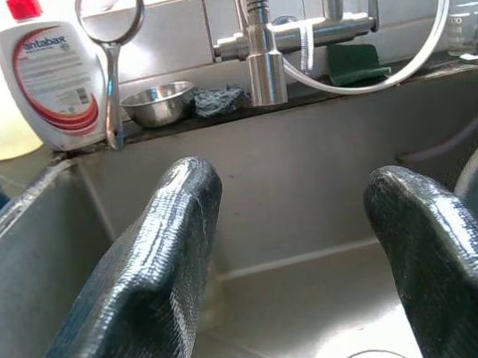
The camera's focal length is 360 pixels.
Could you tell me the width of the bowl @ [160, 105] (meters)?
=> Approximately 0.075 meters.
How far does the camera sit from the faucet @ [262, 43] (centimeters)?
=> The camera is 22.7 centimeters from the faucet @ [262, 43].
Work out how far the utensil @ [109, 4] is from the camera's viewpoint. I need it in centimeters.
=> The depth is 40.0 centimeters.
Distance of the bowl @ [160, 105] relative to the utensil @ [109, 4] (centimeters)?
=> About 12.8 centimeters apart.
